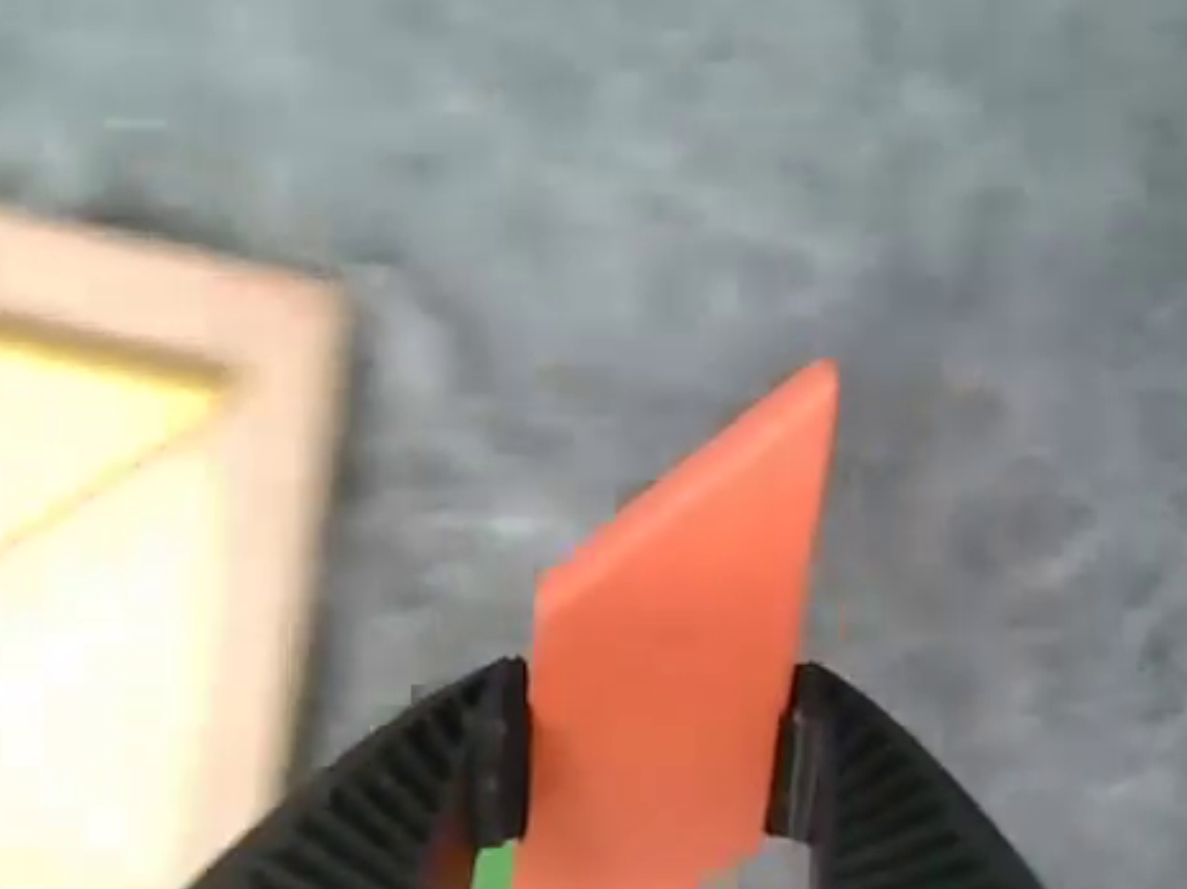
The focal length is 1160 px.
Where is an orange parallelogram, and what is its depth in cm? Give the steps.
Position in the image: (670, 624)
Edges: (533, 661), (785, 702)
Size in pixels = √((785 − 533)² + (702 − 661)²) = 255 px
Real size ≈ 2.6 cm
Depth = focal length × real size ÷ size in pixels = 1160 × 2.6 ÷ 255 = 11.8 cm
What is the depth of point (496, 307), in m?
0.14
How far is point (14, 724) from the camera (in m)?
0.15
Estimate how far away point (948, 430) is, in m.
0.15
